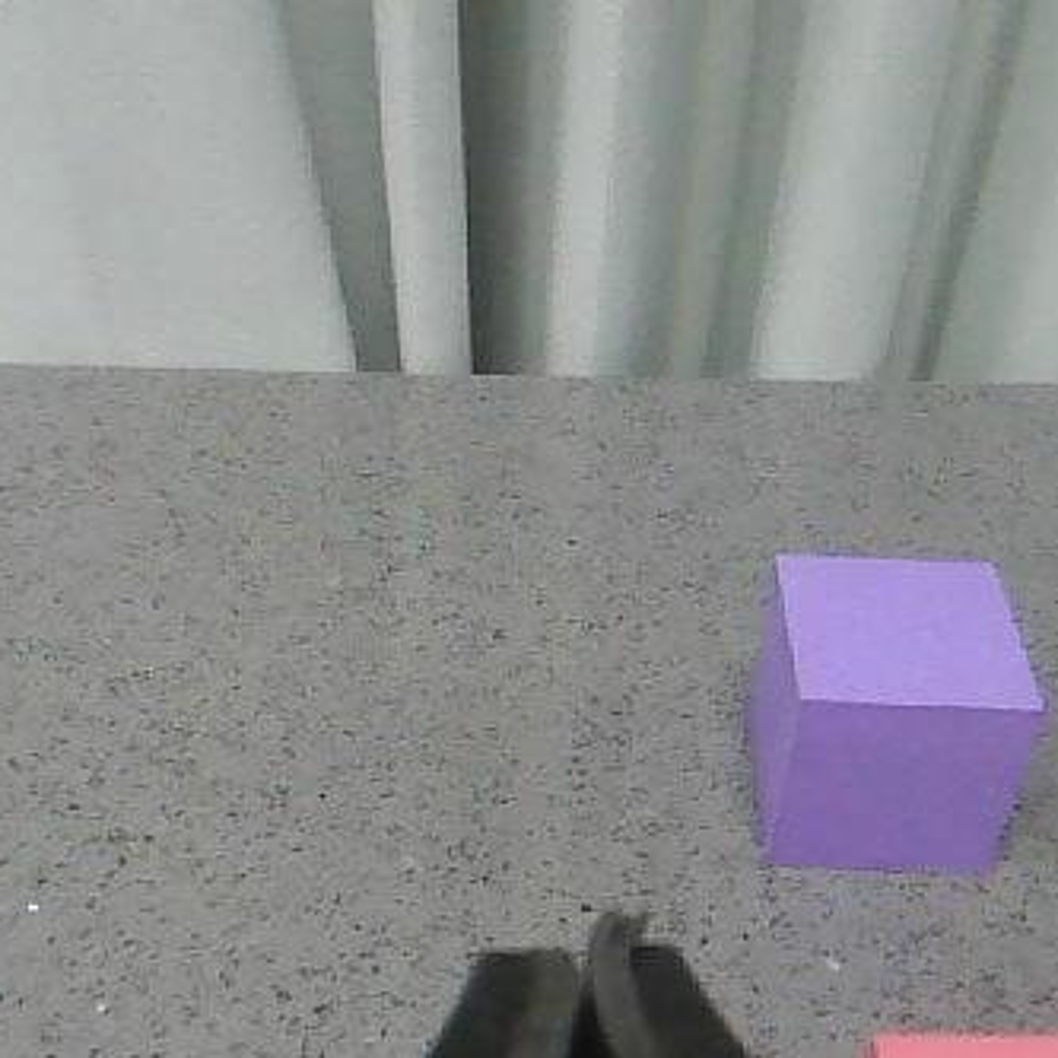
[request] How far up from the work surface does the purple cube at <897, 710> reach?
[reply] Its top is 60 millimetres up.
